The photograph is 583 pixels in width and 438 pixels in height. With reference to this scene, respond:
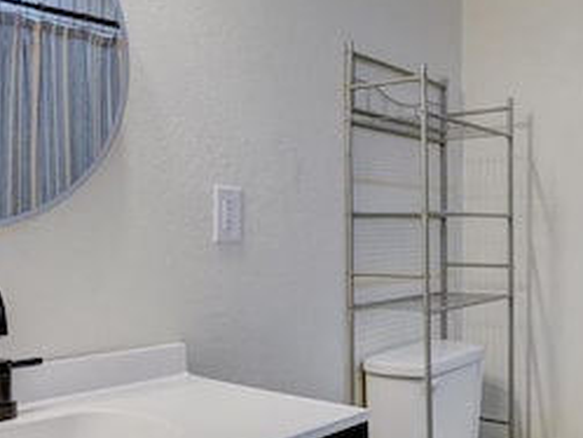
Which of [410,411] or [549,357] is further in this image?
[549,357]

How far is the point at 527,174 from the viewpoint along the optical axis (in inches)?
88.9

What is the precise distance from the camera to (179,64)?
4.74 ft

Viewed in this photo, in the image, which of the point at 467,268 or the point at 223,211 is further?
the point at 467,268

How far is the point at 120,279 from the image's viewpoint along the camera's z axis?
1.32 m

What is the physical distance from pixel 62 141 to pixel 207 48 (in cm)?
42

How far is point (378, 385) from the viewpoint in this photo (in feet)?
6.04

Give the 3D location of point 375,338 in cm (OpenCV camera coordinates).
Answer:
(25, 35, 198)

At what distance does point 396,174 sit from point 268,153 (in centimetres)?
60

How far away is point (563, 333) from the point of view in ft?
7.10

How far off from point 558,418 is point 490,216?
0.68 metres

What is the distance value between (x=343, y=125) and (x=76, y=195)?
842 mm

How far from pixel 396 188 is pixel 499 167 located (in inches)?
17.8

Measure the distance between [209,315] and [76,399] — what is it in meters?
0.37

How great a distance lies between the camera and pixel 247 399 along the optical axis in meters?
1.19

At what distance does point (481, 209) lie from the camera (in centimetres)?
237

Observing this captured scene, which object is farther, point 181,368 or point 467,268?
point 467,268

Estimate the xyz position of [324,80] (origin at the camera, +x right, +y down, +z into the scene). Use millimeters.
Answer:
(88, -359, 1819)

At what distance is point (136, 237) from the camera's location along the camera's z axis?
4.43ft

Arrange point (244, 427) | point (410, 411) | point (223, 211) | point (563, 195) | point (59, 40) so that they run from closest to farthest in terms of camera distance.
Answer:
1. point (244, 427)
2. point (59, 40)
3. point (223, 211)
4. point (410, 411)
5. point (563, 195)

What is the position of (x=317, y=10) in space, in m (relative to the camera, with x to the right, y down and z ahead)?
(0.07, -0.54, 1.81)

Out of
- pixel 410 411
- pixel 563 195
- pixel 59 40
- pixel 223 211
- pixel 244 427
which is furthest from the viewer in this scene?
pixel 563 195

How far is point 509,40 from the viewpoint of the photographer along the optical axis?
7.61 feet
